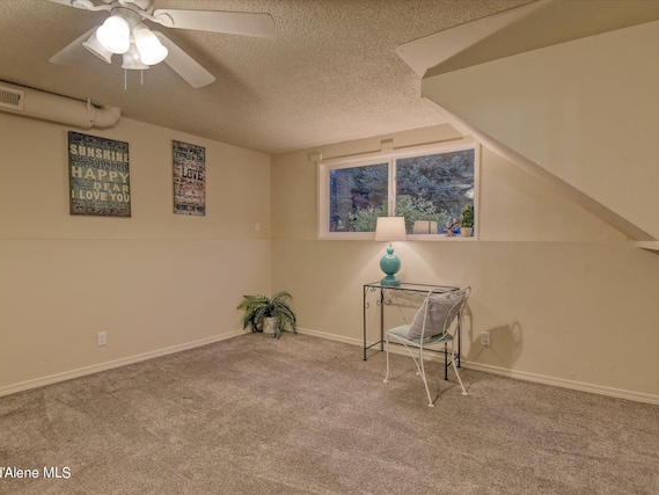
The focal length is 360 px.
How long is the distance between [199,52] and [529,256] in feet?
9.60

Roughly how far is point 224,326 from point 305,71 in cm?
303

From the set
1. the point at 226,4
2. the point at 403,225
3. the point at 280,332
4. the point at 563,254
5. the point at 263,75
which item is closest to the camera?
the point at 226,4

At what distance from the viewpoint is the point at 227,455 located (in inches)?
77.2

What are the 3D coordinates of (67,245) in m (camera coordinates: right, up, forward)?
(-2.22, 0.02, 2.97)

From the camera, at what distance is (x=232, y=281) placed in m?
4.34

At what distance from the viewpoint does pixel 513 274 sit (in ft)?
10.2

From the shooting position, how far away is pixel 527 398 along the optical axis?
2.70 m

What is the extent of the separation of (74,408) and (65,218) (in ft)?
5.09

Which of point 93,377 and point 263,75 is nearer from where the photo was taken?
point 263,75

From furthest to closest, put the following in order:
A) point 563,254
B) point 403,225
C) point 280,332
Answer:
point 280,332
point 403,225
point 563,254

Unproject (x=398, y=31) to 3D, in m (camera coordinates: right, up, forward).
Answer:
(0.38, 1.18, 1.96)

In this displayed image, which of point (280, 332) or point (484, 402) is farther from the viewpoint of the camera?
point (280, 332)

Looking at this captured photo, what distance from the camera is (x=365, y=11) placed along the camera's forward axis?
1775 millimetres

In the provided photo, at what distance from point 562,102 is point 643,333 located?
1863 millimetres

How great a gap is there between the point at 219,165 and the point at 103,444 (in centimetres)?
306

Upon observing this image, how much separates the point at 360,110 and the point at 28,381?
3.50m

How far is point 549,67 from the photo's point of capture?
2.02m

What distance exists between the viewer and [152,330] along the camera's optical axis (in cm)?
357

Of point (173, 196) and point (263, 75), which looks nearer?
point (263, 75)

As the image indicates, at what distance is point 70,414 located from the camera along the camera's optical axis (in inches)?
93.2

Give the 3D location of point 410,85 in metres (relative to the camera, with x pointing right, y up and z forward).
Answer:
(0.59, 1.19, 2.62)

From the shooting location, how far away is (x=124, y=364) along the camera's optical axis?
10.9 feet
